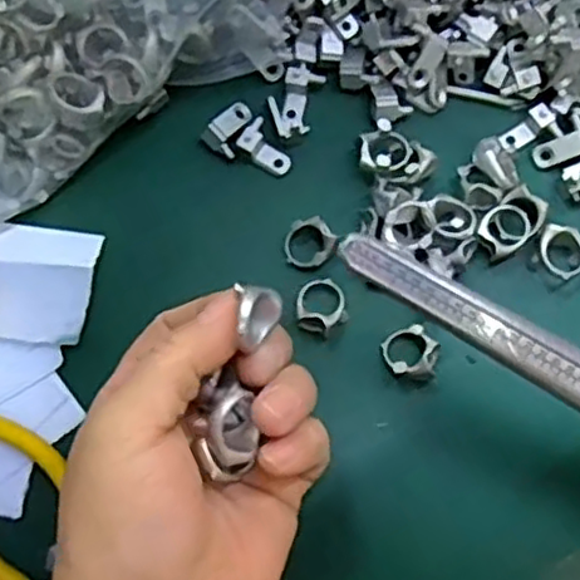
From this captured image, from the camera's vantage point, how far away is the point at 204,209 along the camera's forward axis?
343mm

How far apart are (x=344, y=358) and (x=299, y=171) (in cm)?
8.4

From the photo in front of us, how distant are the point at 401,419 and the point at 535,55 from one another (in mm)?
164

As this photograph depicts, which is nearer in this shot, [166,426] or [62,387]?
[166,426]

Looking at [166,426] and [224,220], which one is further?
[224,220]

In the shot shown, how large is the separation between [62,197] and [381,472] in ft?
0.58

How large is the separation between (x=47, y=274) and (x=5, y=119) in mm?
62

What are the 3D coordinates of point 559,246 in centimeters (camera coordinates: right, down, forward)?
(11.3, -1.8, 33.1)

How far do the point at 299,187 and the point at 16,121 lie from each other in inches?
4.59

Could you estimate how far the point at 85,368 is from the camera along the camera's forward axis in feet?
1.05

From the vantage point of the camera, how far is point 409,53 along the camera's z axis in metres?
0.34

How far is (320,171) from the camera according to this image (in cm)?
34.3

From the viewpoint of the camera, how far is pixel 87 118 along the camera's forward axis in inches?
12.43

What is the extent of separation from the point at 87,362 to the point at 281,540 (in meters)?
0.12

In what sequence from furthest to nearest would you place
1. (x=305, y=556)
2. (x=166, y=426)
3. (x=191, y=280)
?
(x=191, y=280), (x=305, y=556), (x=166, y=426)

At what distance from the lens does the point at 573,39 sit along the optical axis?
0.32m

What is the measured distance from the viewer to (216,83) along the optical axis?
351 millimetres

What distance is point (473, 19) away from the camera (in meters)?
0.34

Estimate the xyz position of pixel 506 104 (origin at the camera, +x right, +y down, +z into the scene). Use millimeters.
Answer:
(96, -82, 350)

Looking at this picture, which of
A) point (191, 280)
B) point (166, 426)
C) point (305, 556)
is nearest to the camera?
point (166, 426)

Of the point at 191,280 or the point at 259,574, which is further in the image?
the point at 191,280

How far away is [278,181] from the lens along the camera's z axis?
34.4 centimetres

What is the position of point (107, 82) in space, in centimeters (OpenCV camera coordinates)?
(-7.2, -8.2, 31.4)
